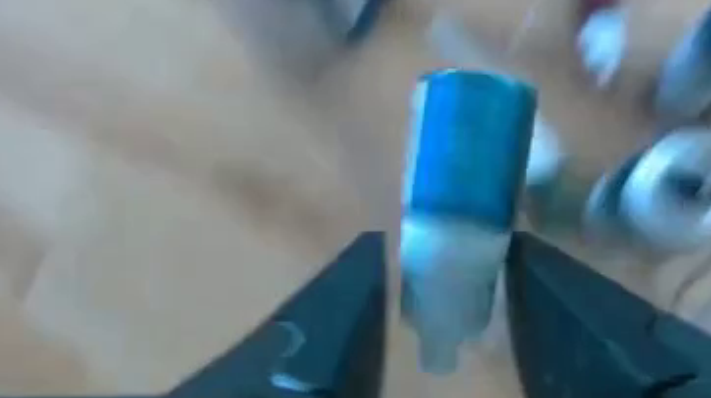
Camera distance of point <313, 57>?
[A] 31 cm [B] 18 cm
A
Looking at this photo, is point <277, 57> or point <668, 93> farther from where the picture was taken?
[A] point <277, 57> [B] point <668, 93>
A
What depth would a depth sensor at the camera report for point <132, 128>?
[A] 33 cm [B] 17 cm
A
